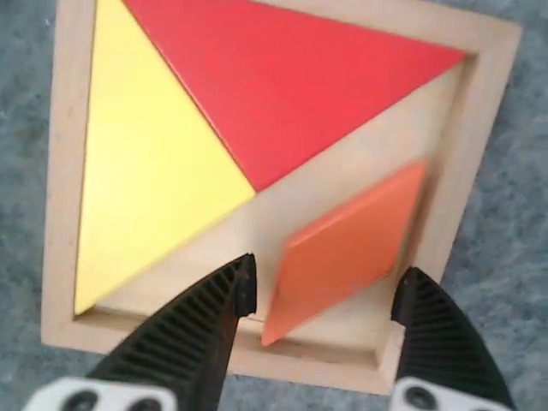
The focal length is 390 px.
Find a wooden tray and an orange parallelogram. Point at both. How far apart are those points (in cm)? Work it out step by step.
Wooden tray: pixel (485, 129), depth ≈ 11.6 cm
Orange parallelogram: pixel (346, 248), depth ≈ 12.1 cm
Offset across the image ≈ 5.5 cm
Depth offset = 12.1 − 11.6 = 0.5 cm
Straight-line distance = √(offset across the image² + depth offset²) = √(5.5² + 0.5²) = 5.5 cm
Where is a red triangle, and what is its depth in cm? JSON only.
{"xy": [282, 78], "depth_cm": 11.0}
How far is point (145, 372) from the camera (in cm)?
7.9
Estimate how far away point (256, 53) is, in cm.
10.9
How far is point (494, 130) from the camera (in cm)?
11.7
